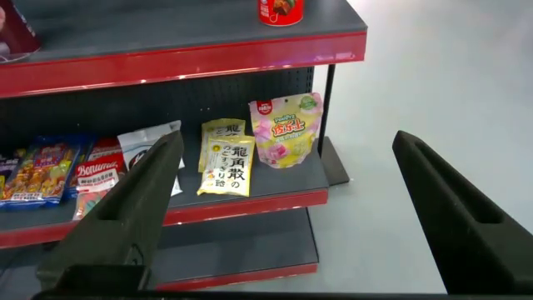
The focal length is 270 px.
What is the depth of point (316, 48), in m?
0.385
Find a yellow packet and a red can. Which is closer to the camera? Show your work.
Yellow packet: pixel (226, 174), depth ≈ 71.5 cm
Red can: pixel (272, 17), depth ≈ 38.2 cm
Comparison: 38.2 < 71.5
Closer: red can
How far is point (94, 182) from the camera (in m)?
0.700
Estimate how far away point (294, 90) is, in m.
0.838
